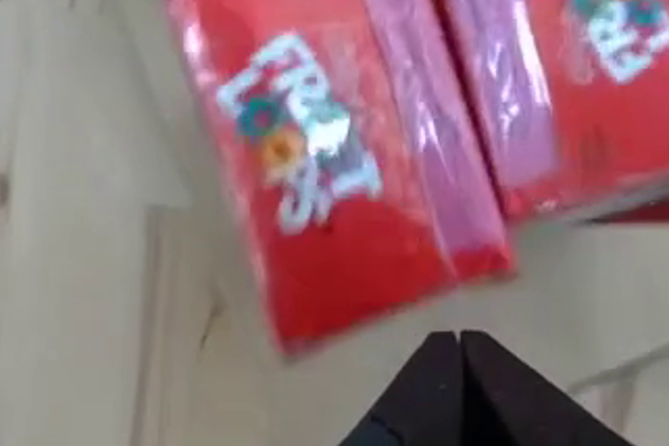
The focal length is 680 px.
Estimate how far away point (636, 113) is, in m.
0.111
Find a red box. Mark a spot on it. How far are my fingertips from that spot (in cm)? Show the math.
Where the fingertips would meet: pixel (451, 361), depth ≈ 10.9 cm
Red box: pixel (296, 1), depth ≈ 10.8 cm
Ahead = object depth - fingertip depth = 10.8 - 10.9 = -0.1 cm
Right of the fingertips ≈ -2.5 cm
Down from the fingertips ≈ -5.8 cm
Distance = √(ahead² + right² + down²) = √((-0.1)² + (-2.5)² + (-5.8)²) = 6.3 cm
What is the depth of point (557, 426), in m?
0.072
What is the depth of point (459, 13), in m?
0.107
